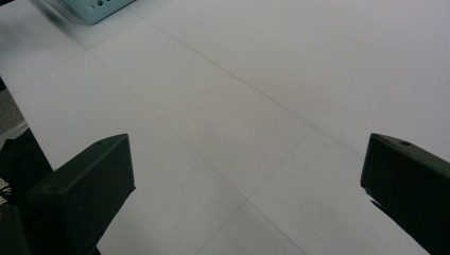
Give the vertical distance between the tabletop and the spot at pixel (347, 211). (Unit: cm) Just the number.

0.0

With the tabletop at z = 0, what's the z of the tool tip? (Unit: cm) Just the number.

8.9

